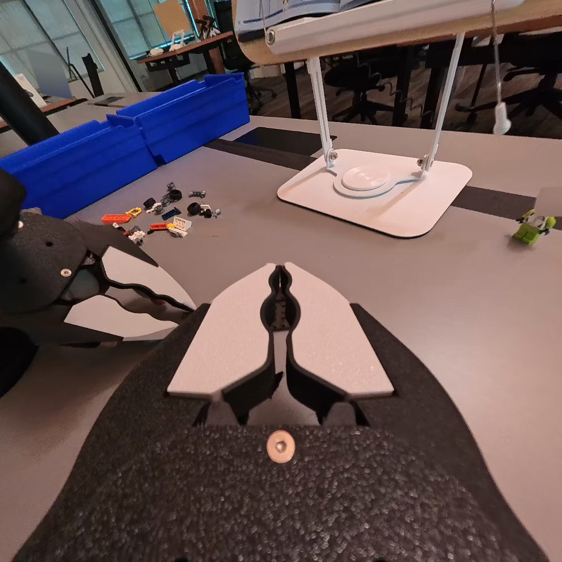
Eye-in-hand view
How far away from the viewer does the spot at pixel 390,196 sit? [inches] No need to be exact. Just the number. 12
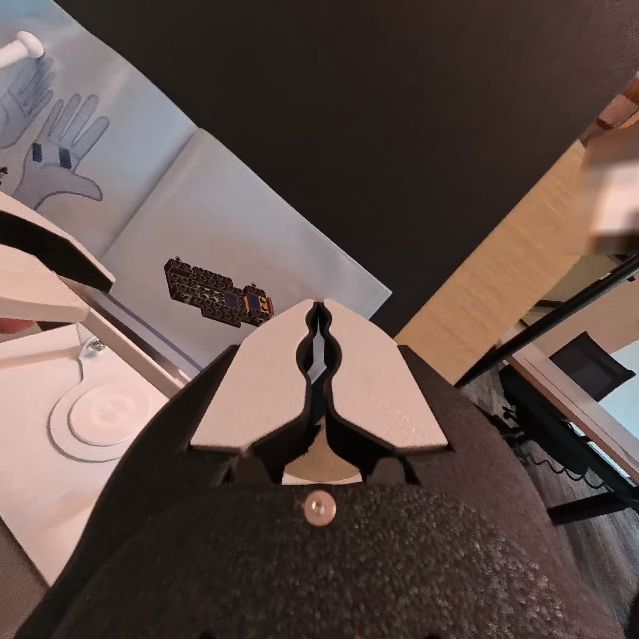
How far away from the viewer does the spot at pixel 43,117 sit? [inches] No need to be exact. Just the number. 6
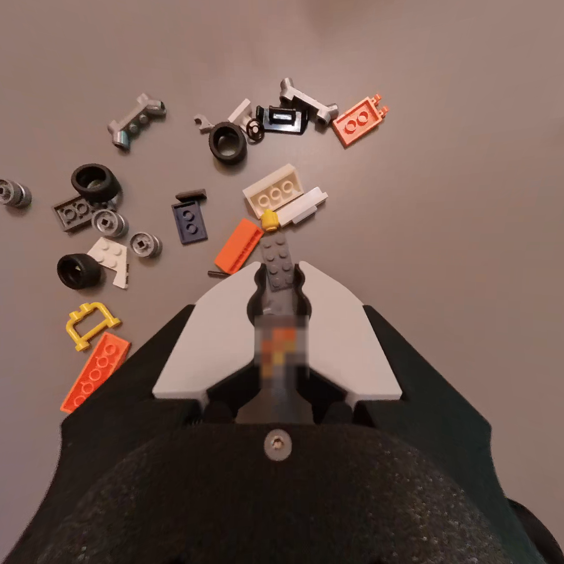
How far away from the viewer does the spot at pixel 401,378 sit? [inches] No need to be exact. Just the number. 3
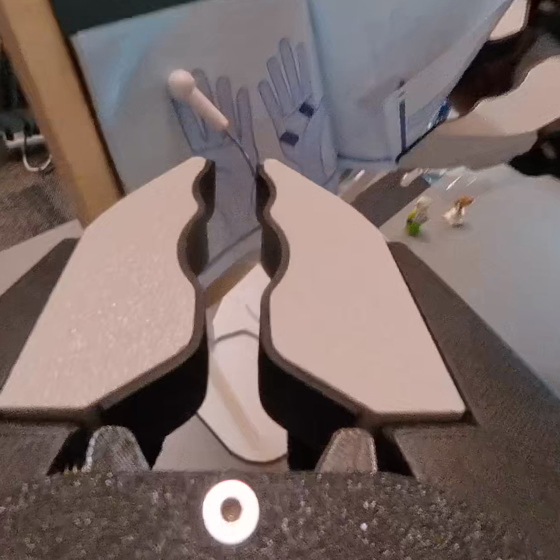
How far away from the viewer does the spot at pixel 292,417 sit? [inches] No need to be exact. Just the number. 3
